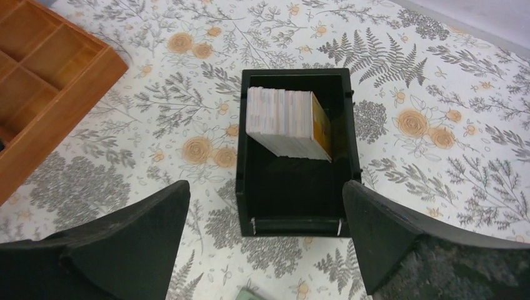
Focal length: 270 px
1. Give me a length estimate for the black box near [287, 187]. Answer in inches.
Approximately 7.1in
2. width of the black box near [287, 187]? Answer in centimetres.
Approximately 11.8cm
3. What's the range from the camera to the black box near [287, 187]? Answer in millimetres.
Approximately 334mm
